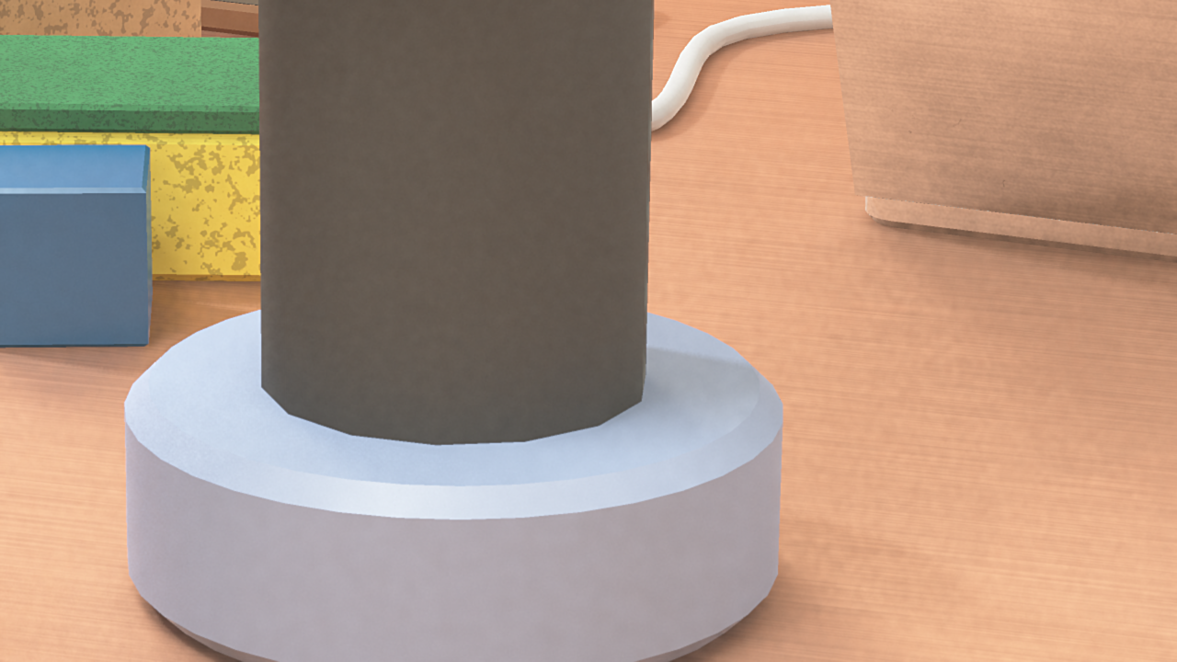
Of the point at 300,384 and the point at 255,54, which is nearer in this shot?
the point at 300,384

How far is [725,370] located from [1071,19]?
0.180 m

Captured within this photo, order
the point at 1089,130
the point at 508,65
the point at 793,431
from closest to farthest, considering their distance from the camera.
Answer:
the point at 508,65 < the point at 793,431 < the point at 1089,130

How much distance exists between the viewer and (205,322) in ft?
2.750

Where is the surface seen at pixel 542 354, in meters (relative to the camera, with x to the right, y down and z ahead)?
(-0.007, 0.004, 0.667)

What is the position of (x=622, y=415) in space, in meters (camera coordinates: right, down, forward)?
(0.005, 0.014, 0.683)

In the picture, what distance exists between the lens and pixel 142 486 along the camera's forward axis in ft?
2.230

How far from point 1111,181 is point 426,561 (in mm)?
275

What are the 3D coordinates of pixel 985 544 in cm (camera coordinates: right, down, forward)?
(6.9, 3.7, 72.7)

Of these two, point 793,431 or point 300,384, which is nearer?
point 300,384

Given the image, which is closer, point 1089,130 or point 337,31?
point 337,31

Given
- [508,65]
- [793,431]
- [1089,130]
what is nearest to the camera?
[508,65]

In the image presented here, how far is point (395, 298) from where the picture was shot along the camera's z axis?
0.661 m

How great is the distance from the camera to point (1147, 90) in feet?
2.819

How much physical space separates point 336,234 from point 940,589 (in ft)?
0.405

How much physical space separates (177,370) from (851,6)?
0.733ft

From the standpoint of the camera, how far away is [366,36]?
650 millimetres

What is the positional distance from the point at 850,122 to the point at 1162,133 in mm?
69

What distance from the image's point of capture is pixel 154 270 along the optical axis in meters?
0.861

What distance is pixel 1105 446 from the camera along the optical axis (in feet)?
2.548

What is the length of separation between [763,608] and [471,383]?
2.72 inches

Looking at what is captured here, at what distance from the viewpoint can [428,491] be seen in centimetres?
64.9

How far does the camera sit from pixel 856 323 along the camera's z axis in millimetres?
845
